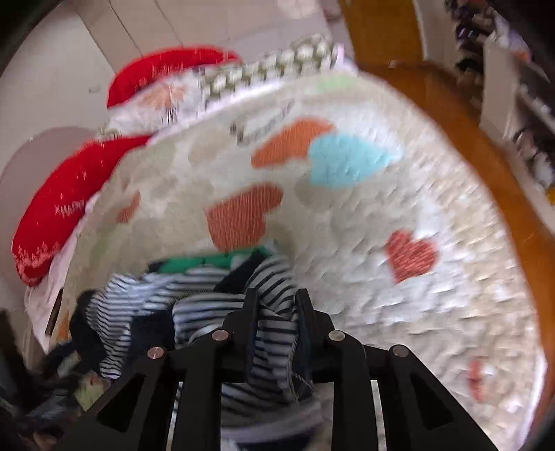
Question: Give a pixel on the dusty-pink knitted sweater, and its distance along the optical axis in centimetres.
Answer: This image doesn't seem to have a dusty-pink knitted sweater in it.

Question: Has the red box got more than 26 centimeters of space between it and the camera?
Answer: This image doesn't seem to have a red box in it.

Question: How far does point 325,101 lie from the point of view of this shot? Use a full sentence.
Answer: In camera coordinates, point 325,101 has a depth of 29.2 centimeters.

